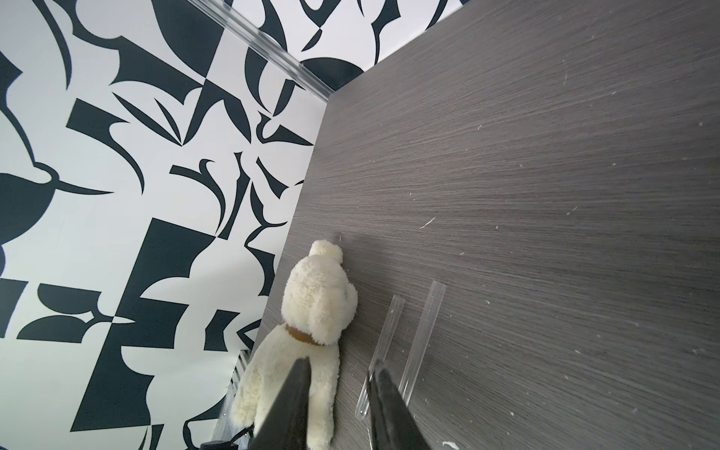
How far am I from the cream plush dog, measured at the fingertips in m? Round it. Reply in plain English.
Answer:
Distance from the fingertips to the cream plush dog: 0.22 metres.
